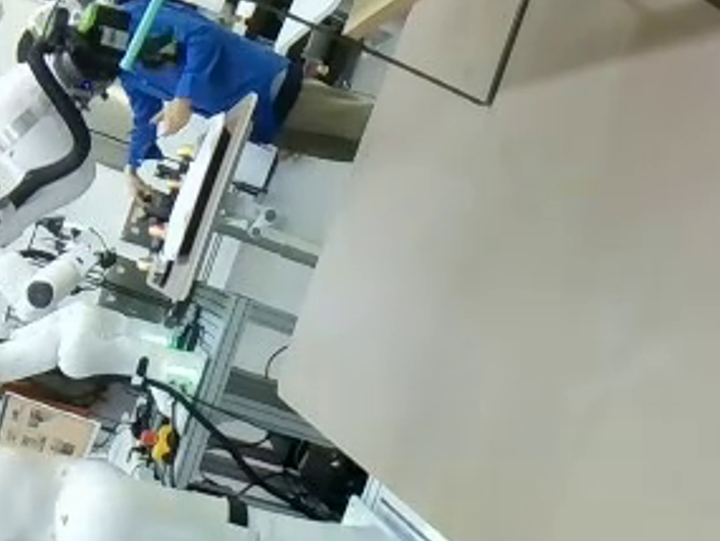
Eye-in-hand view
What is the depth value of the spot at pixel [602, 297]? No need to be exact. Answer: 576 millimeters
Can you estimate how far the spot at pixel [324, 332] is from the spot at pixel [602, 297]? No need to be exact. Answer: 535 millimeters
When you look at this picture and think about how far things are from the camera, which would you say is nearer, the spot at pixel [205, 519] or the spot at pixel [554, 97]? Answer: the spot at pixel [554, 97]
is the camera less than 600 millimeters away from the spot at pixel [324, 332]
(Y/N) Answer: N
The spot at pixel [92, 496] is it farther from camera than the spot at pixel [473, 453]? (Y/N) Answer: Y
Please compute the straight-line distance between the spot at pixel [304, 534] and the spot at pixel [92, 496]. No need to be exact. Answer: 252 millimeters
